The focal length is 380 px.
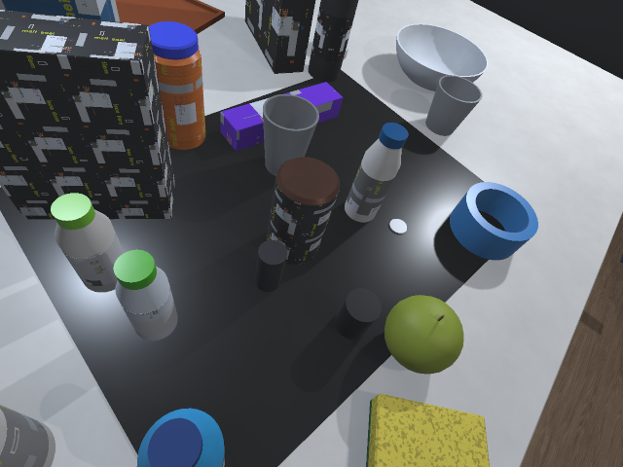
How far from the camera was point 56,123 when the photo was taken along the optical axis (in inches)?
13.10

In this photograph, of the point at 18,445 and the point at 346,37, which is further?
the point at 346,37

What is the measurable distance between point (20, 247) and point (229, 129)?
0.289m

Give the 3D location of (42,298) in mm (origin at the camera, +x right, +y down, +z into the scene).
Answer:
(-275, 66, 384)

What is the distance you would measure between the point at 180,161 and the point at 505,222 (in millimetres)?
478

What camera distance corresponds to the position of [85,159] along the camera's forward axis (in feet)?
1.213

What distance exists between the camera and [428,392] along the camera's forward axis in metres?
0.399

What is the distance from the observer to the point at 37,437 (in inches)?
11.31

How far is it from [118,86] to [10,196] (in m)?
0.196

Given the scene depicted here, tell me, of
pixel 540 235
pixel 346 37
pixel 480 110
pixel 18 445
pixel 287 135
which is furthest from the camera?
pixel 480 110

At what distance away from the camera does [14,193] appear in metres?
0.393

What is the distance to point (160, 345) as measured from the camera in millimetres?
376

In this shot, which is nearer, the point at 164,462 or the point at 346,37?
the point at 164,462

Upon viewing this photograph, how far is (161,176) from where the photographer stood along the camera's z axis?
40.3cm

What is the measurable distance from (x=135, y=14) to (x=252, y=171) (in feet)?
1.468

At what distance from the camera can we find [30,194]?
398mm

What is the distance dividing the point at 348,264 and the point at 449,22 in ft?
2.635

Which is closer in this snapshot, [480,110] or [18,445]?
[18,445]

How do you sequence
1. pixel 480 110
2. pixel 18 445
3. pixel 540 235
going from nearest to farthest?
pixel 18 445
pixel 540 235
pixel 480 110

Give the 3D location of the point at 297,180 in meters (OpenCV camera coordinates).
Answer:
(-0.014, -0.053, 0.373)

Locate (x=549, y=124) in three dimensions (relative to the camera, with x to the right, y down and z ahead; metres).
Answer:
(0.479, -0.220, 0.756)

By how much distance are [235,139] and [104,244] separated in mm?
253

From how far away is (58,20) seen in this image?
0.310 metres
